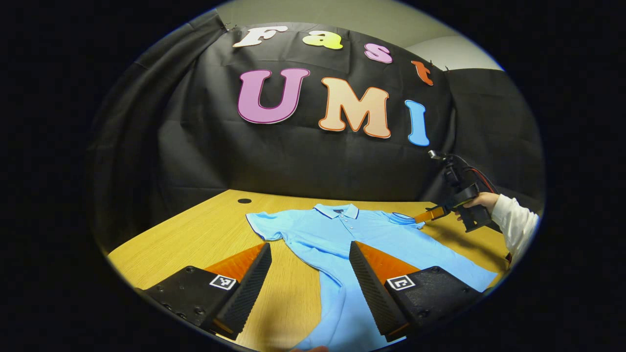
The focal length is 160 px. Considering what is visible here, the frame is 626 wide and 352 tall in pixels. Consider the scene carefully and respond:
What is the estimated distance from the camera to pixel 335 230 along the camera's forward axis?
38.1cm

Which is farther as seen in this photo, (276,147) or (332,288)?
(276,147)

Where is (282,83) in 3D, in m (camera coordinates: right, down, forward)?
(-0.132, -0.472, 0.548)

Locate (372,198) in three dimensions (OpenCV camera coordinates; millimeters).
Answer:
(273, 97, 676)

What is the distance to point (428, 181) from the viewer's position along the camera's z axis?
2.251ft

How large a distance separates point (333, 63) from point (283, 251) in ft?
2.80

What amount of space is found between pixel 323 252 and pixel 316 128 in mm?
513

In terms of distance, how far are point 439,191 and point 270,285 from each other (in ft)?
3.17

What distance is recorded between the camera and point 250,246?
0.27 m

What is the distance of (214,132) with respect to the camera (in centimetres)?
55.3

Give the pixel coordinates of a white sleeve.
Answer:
(513,225)

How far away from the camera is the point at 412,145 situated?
0.64m

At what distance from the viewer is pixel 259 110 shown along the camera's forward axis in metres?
0.56

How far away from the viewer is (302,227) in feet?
1.27

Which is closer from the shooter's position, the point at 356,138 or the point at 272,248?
the point at 272,248

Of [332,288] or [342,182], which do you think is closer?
[332,288]

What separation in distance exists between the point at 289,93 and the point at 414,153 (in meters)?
0.66

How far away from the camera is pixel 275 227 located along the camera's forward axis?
0.37 m
